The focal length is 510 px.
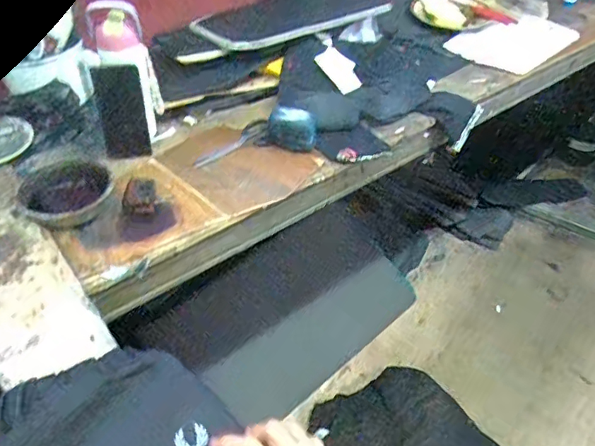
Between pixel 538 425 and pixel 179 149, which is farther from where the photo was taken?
pixel 538 425

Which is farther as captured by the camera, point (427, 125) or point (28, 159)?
point (427, 125)

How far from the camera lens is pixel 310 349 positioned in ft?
5.629

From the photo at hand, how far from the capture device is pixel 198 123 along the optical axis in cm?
104.3

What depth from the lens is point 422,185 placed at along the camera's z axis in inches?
77.88

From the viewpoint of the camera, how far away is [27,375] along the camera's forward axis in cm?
58.5

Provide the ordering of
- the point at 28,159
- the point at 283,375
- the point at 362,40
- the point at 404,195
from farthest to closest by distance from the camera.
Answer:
1. the point at 404,195
2. the point at 283,375
3. the point at 362,40
4. the point at 28,159

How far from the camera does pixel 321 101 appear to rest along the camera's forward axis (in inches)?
43.95

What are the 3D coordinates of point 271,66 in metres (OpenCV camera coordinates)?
(-0.056, -0.328, 1.077)

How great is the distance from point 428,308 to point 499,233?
49.7cm

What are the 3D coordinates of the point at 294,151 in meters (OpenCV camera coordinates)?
(-0.006, -0.132, 0.947)

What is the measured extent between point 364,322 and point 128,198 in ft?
3.695

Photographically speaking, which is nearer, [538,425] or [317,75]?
[317,75]

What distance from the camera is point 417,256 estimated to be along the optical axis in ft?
6.474

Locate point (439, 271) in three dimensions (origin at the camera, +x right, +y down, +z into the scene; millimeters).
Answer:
(540, 184, 1955)

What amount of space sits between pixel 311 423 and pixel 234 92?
35.49 inches

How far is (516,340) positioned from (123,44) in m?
1.462

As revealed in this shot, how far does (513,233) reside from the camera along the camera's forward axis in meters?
2.005

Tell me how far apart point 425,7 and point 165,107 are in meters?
0.807

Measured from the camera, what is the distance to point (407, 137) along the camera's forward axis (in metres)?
1.041

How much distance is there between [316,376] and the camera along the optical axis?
1.739 m

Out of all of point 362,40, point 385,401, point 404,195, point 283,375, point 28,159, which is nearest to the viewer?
point 28,159

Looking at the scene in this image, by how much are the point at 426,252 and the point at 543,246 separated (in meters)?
0.467
